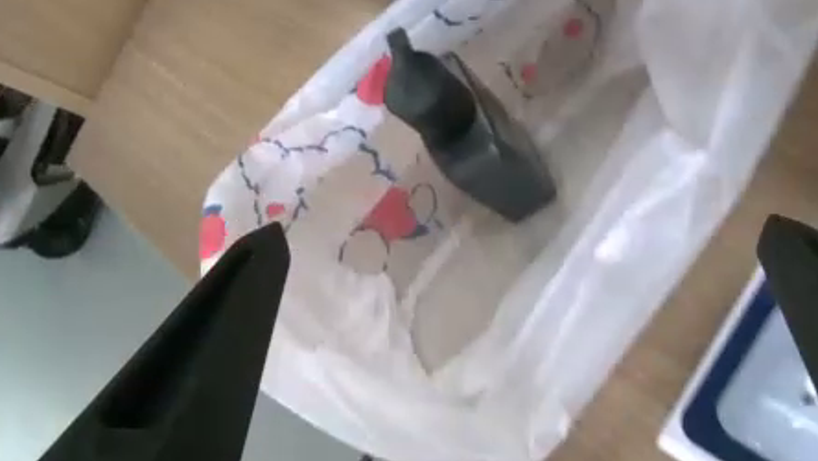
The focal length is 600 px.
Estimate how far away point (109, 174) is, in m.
0.56
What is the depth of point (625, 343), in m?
0.28
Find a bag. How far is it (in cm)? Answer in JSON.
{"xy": [461, 319], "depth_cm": 37.7}
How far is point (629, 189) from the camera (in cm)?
28.2
